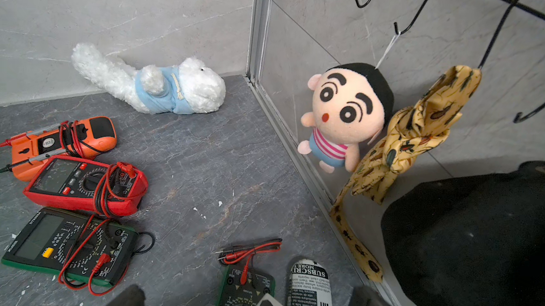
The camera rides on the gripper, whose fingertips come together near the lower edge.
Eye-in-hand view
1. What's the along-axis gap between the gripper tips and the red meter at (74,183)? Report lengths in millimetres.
241 mm
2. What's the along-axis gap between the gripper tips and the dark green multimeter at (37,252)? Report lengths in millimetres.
163 mm
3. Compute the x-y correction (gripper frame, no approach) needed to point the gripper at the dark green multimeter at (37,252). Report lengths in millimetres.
left by 310 mm / down by 147 mm
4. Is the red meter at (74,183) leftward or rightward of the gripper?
left
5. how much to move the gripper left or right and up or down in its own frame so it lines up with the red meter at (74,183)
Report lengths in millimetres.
left by 292 mm / down by 85 mm
